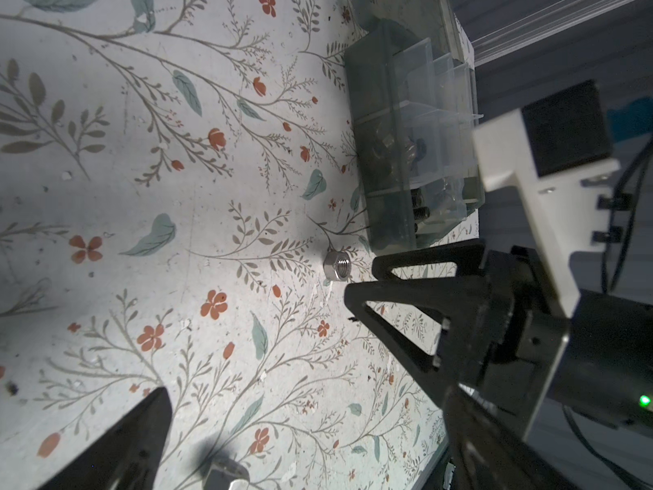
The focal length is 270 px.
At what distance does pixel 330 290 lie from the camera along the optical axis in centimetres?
24.5

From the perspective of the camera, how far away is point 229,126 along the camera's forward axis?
0.170 metres

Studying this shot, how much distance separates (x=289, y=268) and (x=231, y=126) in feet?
0.328

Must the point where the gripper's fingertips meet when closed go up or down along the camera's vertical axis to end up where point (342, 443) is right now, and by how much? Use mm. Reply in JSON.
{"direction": "down", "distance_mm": 119}

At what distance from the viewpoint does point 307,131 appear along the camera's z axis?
0.738ft

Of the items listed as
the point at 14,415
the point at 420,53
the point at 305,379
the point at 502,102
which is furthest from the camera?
the point at 502,102

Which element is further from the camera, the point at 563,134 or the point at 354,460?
the point at 354,460

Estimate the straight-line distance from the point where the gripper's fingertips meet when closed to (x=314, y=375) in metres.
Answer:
0.142

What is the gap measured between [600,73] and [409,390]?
0.666 meters

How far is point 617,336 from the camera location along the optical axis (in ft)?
0.444

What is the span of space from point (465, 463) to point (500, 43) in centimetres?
82.6

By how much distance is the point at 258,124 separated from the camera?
0.187 meters

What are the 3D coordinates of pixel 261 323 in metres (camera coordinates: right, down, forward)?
(-0.045, 0.051, 0.187)

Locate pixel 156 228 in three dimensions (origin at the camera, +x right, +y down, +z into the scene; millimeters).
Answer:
(-88, -8, 136)

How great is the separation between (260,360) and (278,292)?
1.77 inches

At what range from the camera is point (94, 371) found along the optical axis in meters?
0.115

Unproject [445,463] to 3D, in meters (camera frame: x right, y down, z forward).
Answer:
(0.181, 0.314, 0.437)

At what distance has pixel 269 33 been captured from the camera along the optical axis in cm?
19.6

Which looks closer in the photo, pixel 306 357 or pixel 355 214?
pixel 306 357

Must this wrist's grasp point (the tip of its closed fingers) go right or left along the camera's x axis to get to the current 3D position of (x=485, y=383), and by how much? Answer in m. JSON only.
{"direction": "right", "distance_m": 0.080}

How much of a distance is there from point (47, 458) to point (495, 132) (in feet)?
0.763

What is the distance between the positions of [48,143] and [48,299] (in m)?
0.060

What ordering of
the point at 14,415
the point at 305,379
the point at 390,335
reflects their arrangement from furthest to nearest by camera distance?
the point at 305,379, the point at 390,335, the point at 14,415

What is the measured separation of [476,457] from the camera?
0.081m

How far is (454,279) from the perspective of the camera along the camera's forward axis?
0.496 ft

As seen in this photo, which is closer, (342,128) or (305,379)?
(305,379)

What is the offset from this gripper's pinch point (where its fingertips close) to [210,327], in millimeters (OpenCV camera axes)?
(-61, -5, 64)
